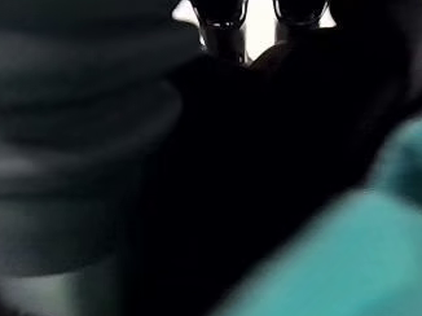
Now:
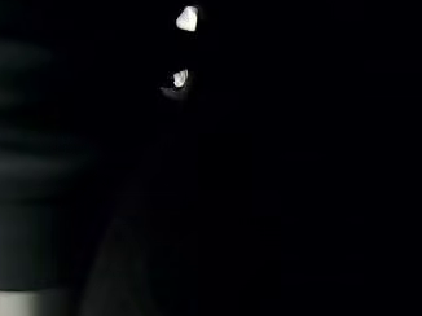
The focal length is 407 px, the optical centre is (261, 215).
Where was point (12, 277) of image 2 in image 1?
on the gripper
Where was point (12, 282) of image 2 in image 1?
on the gripper
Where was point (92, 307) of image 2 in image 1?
on the gripper
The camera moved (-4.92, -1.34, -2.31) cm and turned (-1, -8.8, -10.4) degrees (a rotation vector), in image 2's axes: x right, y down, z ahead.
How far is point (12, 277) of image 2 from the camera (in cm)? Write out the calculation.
In image 1: it moves with the camera, so can't triangulate
Depth ≈ 9.5 cm
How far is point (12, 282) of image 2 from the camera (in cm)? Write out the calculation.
In image 1: it moves with the camera, so can't triangulate
Depth ≈ 9.5 cm
